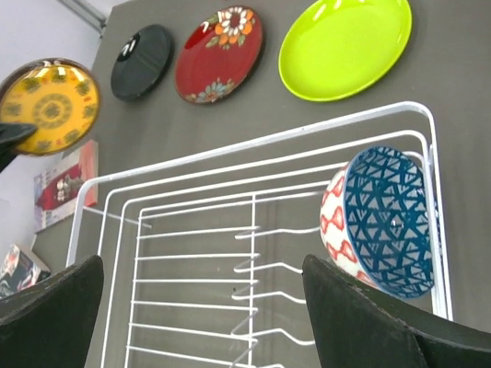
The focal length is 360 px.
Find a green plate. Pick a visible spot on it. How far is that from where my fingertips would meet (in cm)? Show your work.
Where the fingertips would meet: at (202, 262), depth ≈ 14.9 cm
Green plate: at (350, 38), depth ≈ 42.0 cm
Ahead = object depth − fingertip depth = 42.0 − 14.9 = 27.1 cm
Right of the fingertips ≈ 16.7 cm
Down from the fingertips ≈ -22.6 cm
Straight-line distance = √(ahead² + right² + down²) = √(27.1² + 16.7² + (-22.6)²) = 39.0 cm
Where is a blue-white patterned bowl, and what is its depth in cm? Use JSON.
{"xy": [374, 219], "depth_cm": 31.8}
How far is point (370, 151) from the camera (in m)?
0.277
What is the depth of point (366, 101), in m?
0.395
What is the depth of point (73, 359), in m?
0.114
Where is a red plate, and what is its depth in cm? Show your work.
Location: (221, 53)
Opposite edges: (182, 97), (256, 14)
Size in pixels = √((256 − 182)² + (97 − 14)²) = 111 px
Actual size ≈ 15.8 cm
Depth = focal length × actual size ÷ size in pixels = 360 × 15.8 ÷ 111 = 51.2 cm
